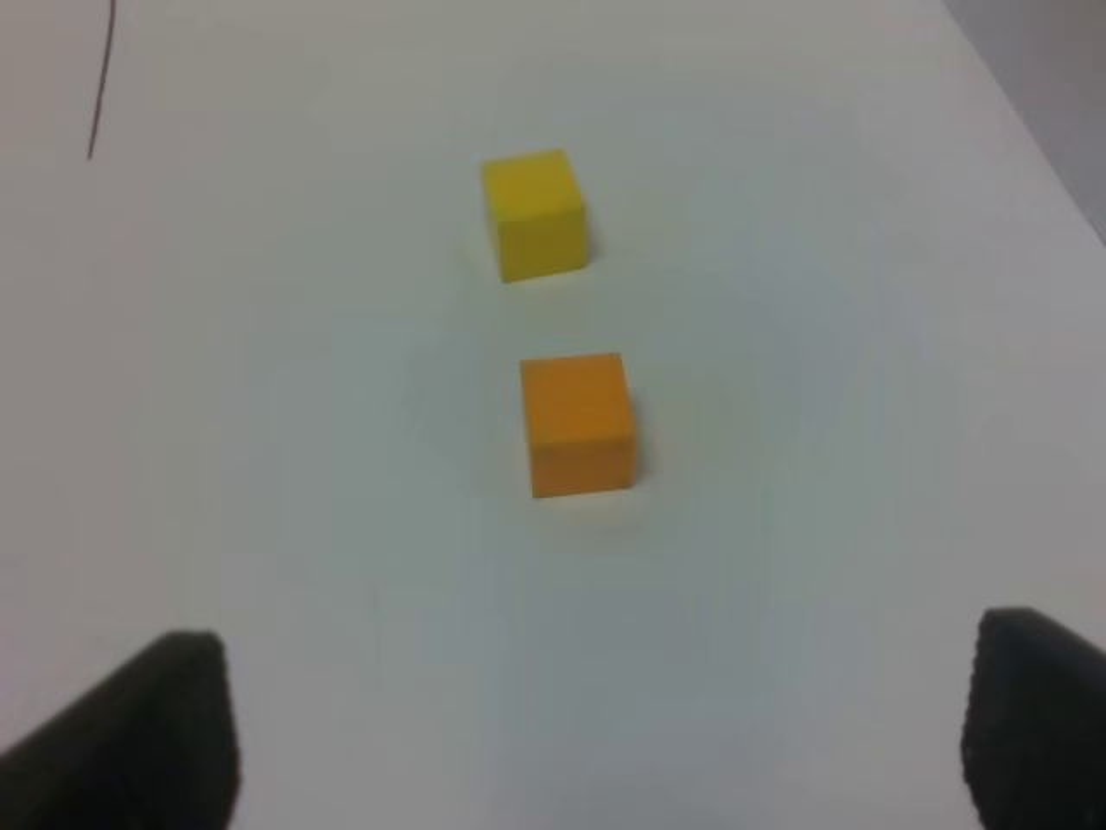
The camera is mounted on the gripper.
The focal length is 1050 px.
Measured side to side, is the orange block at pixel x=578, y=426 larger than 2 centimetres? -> Yes.
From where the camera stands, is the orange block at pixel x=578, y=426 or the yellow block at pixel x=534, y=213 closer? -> The orange block.
